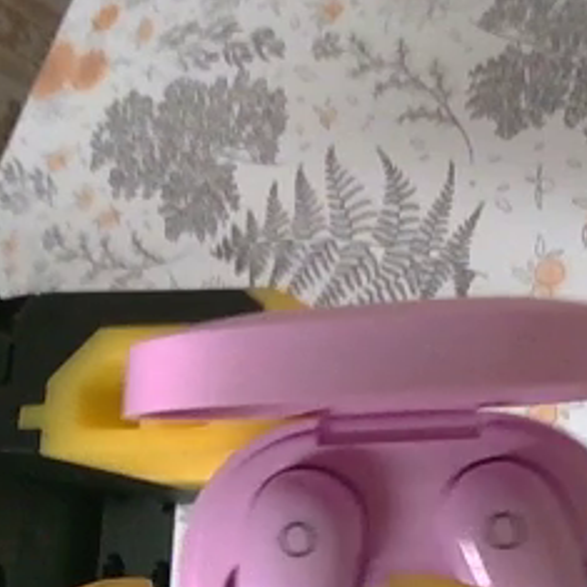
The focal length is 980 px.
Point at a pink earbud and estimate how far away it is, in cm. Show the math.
Pixel: (295, 580)
Edge pixels: (246, 548), (359, 567)
Size in the image = sqrt((359 - 246)^2 + (567 - 548)^2) = 115 px
True size ≈ 1.4 cm
Distance from the camera = focal length * true size / size in the image = 980 * 1.4 / 115 = 11.9 cm
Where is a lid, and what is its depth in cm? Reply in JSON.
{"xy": [435, 355], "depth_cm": 9.1}
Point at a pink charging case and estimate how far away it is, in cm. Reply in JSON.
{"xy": [413, 480], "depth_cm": 12.2}
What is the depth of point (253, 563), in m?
0.12
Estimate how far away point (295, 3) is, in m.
0.57
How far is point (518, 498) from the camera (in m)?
0.11
